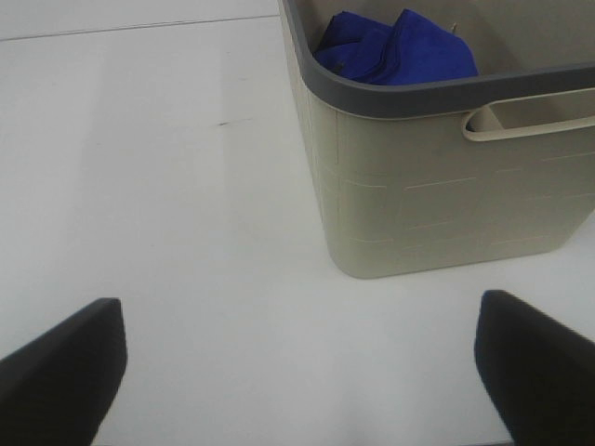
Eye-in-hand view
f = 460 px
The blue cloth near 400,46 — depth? ~18.4 in
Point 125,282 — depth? ~16.5 in
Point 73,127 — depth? ~21.8 in
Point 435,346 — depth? ~14.7 in
